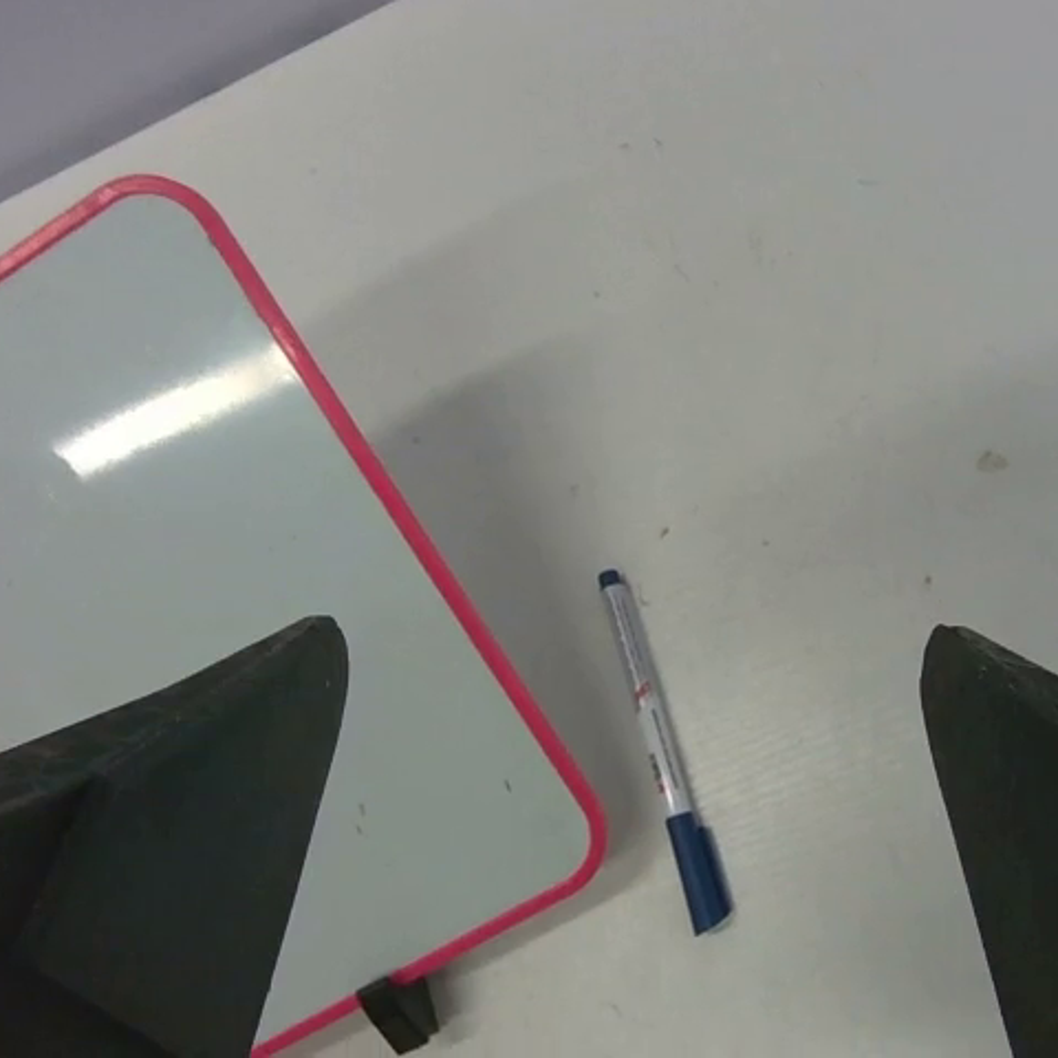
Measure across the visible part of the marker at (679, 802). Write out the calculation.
True span ≈ 13.8 cm
Edges: (617, 572), (714, 927)
Span in the image = √((714 - 617)² + (927 - 572)²) = 368 px
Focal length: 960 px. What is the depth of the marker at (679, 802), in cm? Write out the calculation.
Distance = focal length · true span / span in the image = 960 · 13.8 / 368 = 36.0 cm
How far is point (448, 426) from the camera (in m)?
0.441
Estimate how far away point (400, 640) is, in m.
0.321
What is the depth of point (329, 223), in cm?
49.9
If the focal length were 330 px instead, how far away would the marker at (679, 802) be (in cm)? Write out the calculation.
Distance = focal length · true span / span in the image = 330 · 13.8 / 368 = 12.4 cm
